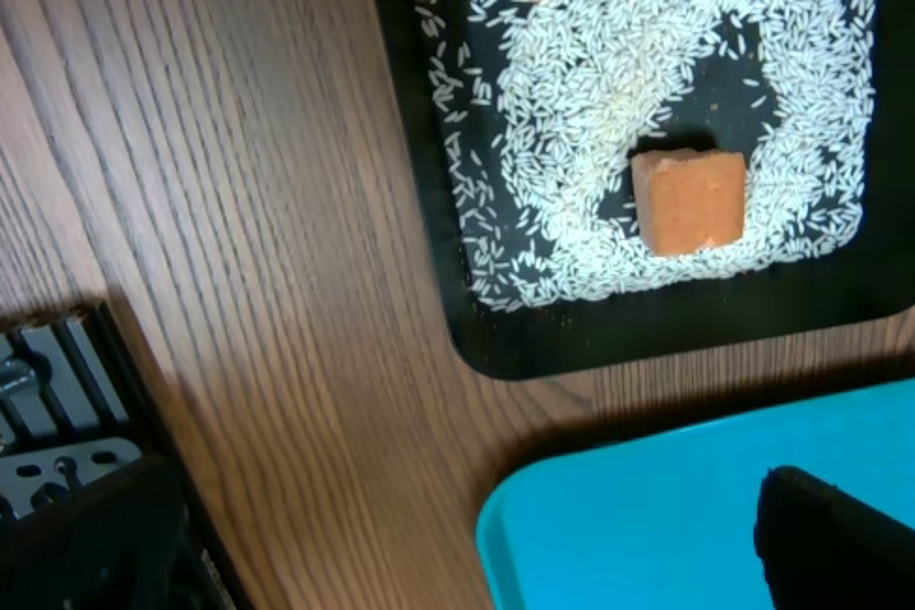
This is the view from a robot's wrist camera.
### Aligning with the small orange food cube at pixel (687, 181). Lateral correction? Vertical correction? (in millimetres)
right 79, up 5

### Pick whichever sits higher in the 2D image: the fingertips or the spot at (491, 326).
the spot at (491, 326)

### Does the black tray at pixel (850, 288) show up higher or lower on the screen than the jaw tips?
higher

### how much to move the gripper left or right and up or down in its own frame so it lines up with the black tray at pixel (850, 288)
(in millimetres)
right 165, down 48

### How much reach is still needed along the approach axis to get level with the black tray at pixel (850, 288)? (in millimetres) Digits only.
162

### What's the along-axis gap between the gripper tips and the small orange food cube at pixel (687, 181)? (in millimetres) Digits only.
143

